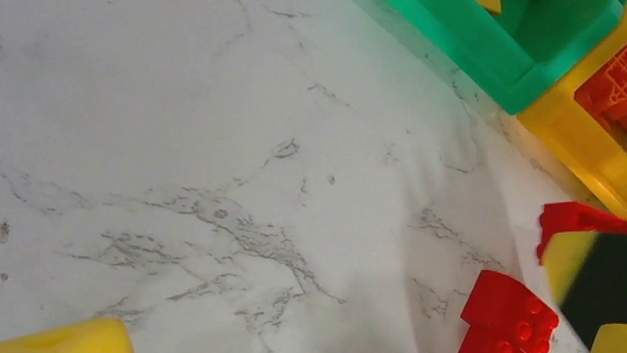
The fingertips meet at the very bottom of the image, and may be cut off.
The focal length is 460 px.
Q: How far laterally do the gripper fingers have to travel to be aligned with the containers at (451, 23)?
A: Right: 1.8 in
Q: Homework: given the wrist camera view, must the robot's hand move up or down to point directly at the containers at (451, 23)?
A: Up
Q: How much more must the gripper move forward for its fingers to be level with the containers at (451, 23)?
A: 7.2 in
